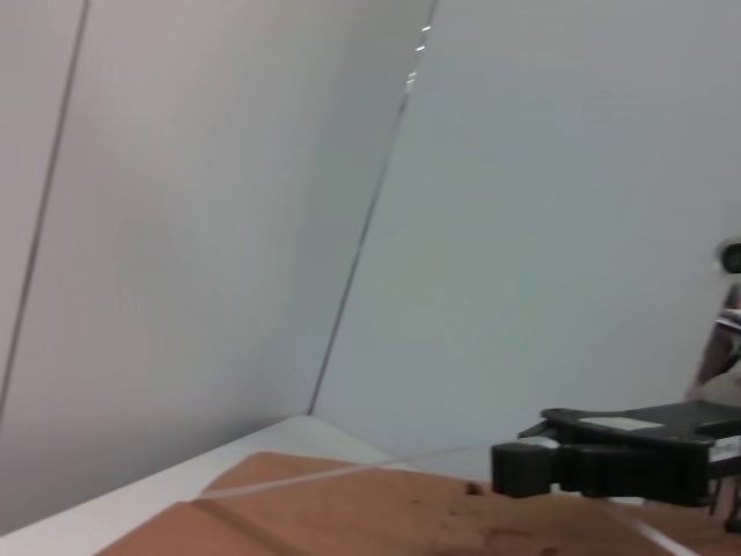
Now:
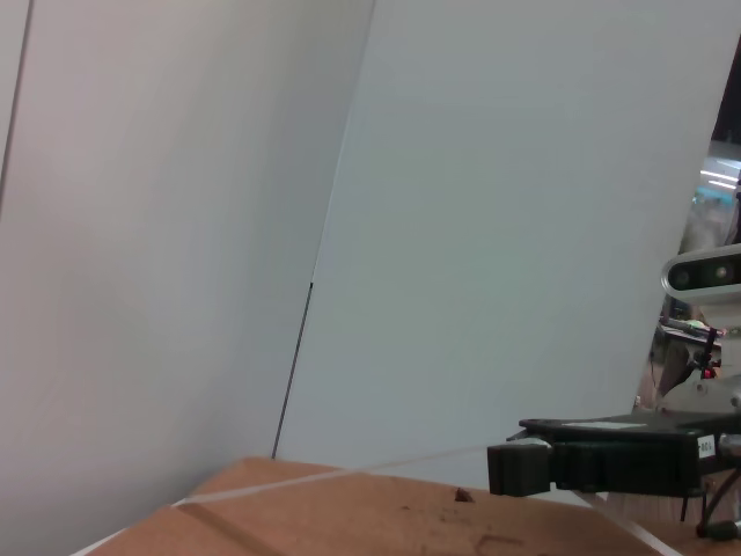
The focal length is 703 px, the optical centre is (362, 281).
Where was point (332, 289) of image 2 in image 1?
[379, 253]
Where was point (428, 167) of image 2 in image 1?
[489, 134]
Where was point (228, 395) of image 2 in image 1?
[268, 352]
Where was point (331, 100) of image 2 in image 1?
[393, 57]
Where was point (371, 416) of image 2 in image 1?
[409, 385]
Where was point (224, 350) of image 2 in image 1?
[267, 306]
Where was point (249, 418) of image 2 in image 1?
[287, 377]
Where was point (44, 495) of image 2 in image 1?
[83, 434]
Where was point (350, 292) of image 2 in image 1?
[397, 258]
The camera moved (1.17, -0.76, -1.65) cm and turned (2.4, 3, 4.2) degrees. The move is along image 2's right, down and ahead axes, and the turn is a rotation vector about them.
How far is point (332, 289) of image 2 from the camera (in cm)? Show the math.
Same point in image 1: (379, 253)
Lens distortion: small
Without the rotation = (379, 253) rotated by (-2.4, -3, -4.2) degrees = (341, 283)
Shift in x = 341 - 332 = 9 px, too small to triangulate
Depth ~ 90.3 cm
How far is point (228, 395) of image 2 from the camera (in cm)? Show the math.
Same point in image 1: (268, 352)
Lens distortion: small
Without the rotation = (268, 352) rotated by (-2.4, -3, -4.2) degrees = (236, 391)
Shift in x = 236 - 228 = 8 px, too small to triangulate
Depth ~ 84.1 cm
